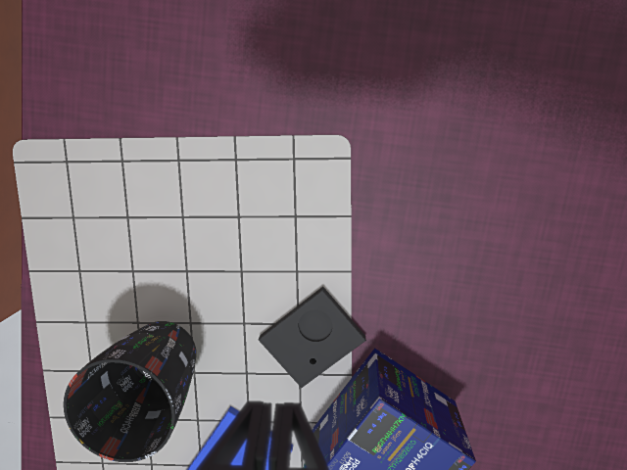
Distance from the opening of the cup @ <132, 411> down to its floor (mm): 85
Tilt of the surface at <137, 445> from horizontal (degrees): 87
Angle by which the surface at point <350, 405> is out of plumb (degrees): 0
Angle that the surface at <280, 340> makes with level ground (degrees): 0
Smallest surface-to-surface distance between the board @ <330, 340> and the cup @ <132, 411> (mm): 50
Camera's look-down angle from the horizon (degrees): 76
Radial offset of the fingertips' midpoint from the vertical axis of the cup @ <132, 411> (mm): 175
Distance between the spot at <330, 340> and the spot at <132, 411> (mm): 155
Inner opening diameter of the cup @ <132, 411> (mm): 69
